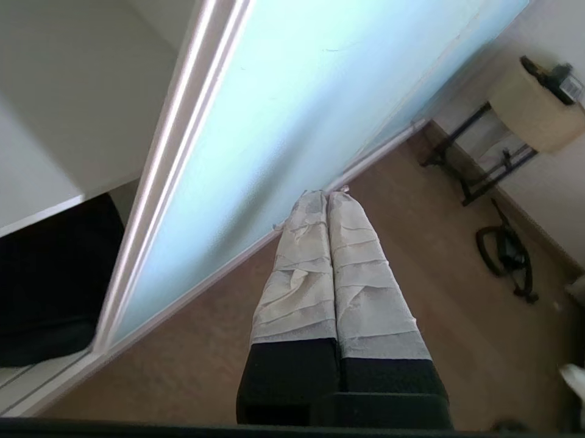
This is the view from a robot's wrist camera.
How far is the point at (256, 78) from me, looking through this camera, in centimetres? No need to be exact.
roughly 39 centimetres

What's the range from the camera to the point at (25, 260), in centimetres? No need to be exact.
roughly 78 centimetres

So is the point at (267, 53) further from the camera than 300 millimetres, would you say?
yes

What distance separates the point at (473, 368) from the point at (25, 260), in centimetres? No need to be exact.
roughly 145 centimetres

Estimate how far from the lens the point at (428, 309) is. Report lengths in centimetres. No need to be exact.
roughly 151 centimetres

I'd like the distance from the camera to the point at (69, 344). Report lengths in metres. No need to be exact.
roughly 0.71 metres

